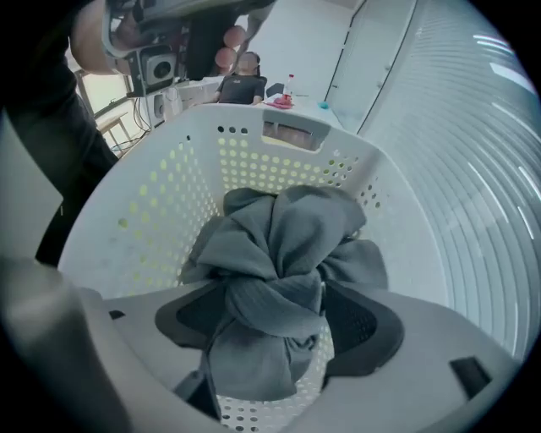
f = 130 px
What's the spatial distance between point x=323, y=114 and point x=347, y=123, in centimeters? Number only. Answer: 25.6
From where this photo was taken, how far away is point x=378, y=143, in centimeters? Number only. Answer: 39.5
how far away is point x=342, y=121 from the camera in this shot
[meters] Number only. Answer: 0.741
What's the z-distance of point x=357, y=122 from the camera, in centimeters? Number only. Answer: 52.4
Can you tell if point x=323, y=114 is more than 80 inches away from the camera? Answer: No.
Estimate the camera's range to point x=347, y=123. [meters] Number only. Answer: 0.657
